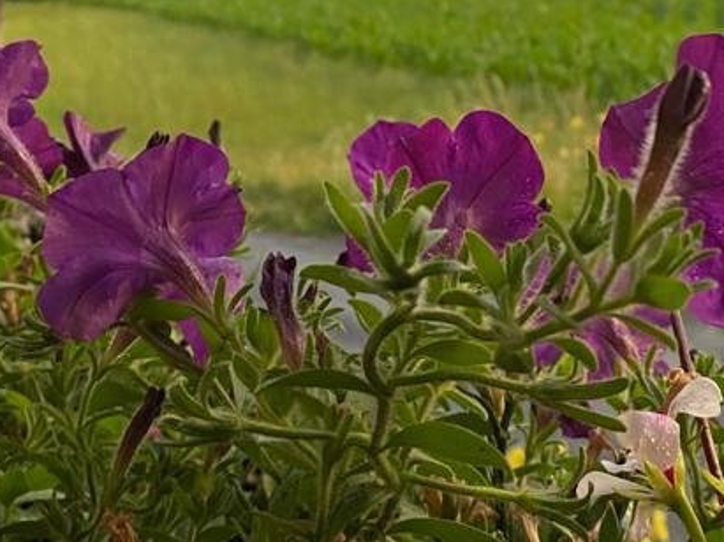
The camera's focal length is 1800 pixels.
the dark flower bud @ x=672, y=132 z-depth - 391 mm
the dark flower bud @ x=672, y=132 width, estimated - 8 mm
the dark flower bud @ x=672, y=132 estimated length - 34 mm
